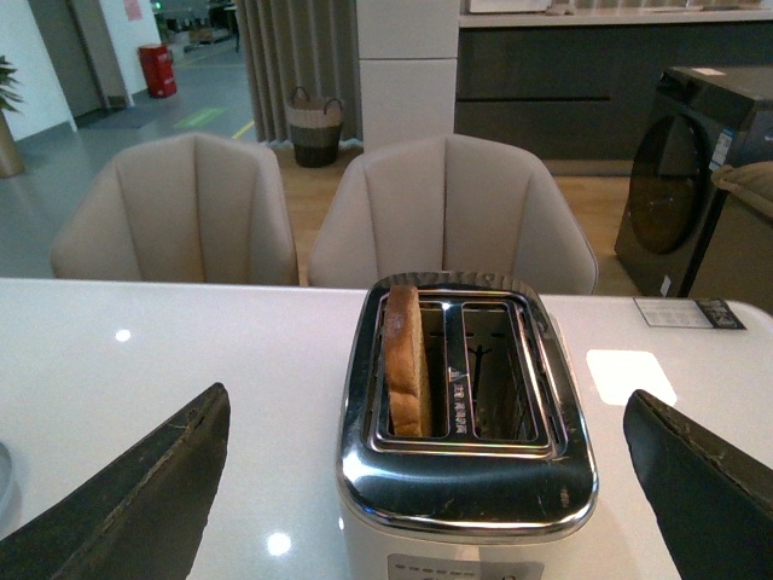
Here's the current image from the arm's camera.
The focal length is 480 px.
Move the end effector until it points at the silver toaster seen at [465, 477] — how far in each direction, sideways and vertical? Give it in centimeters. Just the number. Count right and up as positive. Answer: (+3.5, -14.8)
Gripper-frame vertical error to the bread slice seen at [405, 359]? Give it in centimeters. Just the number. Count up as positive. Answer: -11.7
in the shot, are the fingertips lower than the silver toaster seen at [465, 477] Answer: no
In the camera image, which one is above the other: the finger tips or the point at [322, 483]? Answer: the finger tips
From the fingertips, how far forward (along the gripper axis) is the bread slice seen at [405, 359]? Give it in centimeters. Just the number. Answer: 16.6
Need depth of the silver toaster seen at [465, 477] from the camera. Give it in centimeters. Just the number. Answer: 26.2
